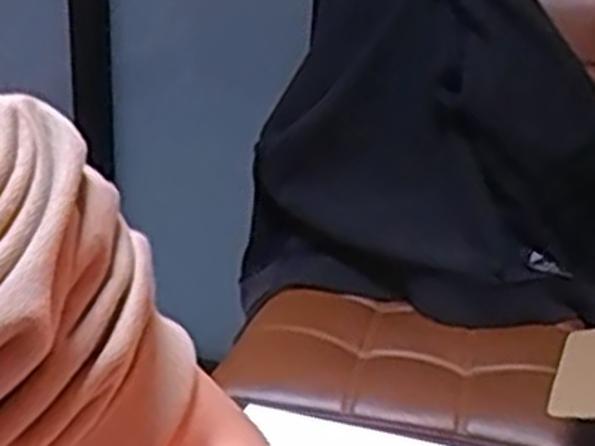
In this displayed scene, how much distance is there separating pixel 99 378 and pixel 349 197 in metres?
1.06

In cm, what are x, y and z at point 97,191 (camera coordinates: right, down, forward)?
(-5.6, -0.9, 28.7)

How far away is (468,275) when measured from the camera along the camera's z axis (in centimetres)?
126.8

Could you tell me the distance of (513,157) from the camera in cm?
131.6

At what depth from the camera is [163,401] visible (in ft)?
1.02

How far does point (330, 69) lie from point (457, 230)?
11.42 inches

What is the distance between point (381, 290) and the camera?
1.32 meters

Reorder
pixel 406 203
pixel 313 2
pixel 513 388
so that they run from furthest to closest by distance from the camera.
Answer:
1. pixel 313 2
2. pixel 406 203
3. pixel 513 388

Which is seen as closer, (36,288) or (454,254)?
(36,288)

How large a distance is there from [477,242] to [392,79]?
0.791 feet

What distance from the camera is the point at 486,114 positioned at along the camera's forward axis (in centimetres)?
128.0

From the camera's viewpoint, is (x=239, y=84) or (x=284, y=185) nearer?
(x=284, y=185)

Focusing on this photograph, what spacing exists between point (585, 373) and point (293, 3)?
30.32 inches

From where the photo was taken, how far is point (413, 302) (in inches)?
51.13

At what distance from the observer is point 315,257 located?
4.450 feet

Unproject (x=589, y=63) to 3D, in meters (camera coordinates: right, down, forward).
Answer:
(0.390, -0.213, 1.317)

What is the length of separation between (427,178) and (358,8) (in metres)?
0.28

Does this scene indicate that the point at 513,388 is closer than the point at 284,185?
Yes

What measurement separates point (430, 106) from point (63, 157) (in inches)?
41.36

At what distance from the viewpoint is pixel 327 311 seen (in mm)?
1313

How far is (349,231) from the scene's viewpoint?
4.280 feet

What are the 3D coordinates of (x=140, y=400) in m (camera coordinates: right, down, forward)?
(-0.047, 0.053, 0.302)

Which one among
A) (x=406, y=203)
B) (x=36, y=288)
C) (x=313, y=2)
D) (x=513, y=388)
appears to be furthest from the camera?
(x=313, y=2)
